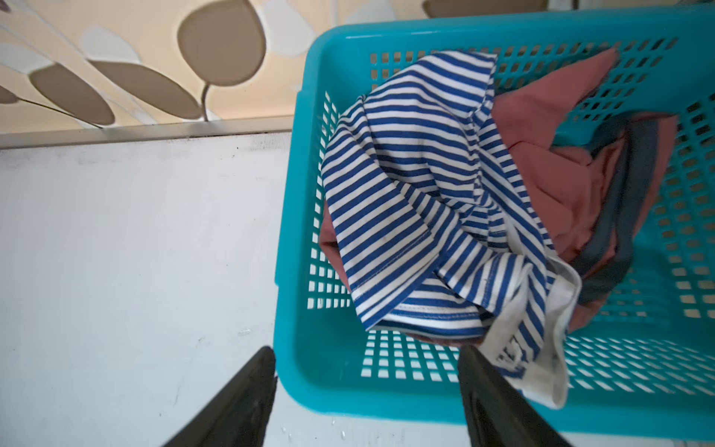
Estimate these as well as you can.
**Question:** In three-dimensional space, how far apart are the surface at (652, 131) and the basket at (464, 27) in metres? Just the number.
**Answer:** 0.196

**Question:** How much farther than the surface at (464, 359) is the surface at (586, 215) from the camera in metres? Just the number.
**Answer:** 0.145

